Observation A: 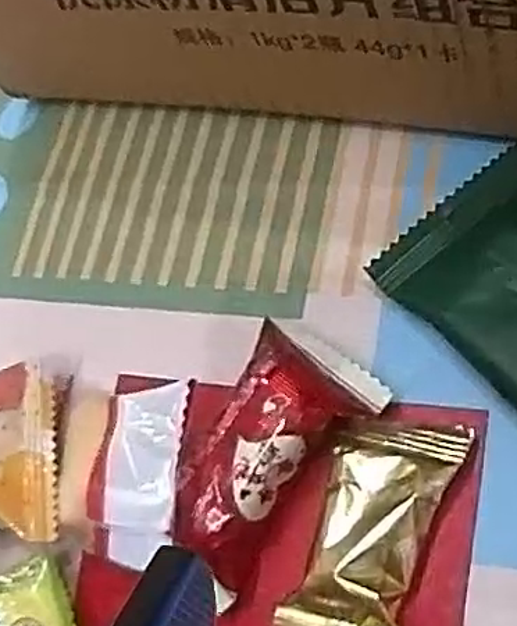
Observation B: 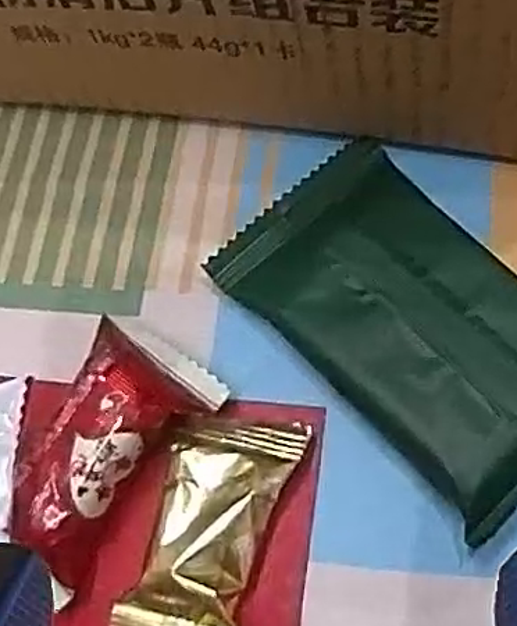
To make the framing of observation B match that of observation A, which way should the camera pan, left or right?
left
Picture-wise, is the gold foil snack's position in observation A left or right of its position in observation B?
right
